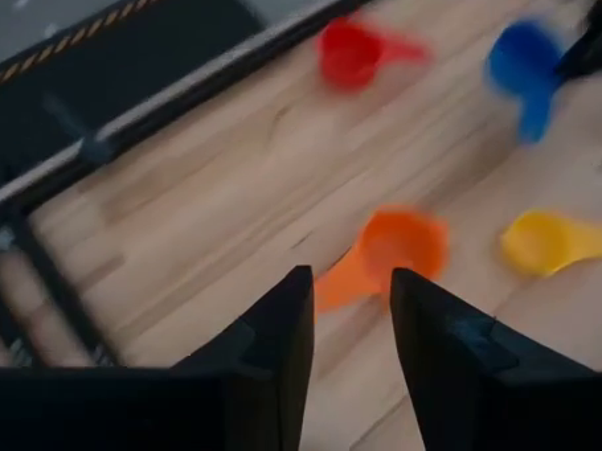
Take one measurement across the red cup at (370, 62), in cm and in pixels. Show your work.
True span ≈ 6.5 cm
Edge pixels: (362, 87), (380, 33)
Apparent span = √((380 − 362)² + (87 − 33)²) = 57 px
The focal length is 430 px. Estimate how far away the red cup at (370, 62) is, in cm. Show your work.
Depth = focal length × true span ÷ apparent span = 430 × 6.5 ÷ 57 = 49.0 cm
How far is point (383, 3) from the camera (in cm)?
56.7
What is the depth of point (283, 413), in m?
0.064
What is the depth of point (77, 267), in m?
0.432
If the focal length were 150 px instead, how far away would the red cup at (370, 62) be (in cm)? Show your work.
Depth = focal length × true span ÷ apparent span = 150 × 6.5 ÷ 57 = 17.1 cm
